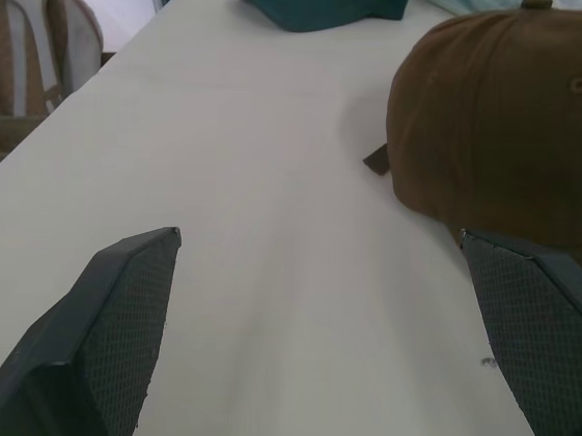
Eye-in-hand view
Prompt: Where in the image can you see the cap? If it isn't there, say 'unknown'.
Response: (511, 137)

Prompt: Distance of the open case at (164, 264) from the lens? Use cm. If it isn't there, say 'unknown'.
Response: unknown

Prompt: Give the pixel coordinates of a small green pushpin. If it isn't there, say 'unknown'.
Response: unknown

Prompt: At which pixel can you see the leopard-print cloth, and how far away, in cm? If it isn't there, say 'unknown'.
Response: unknown

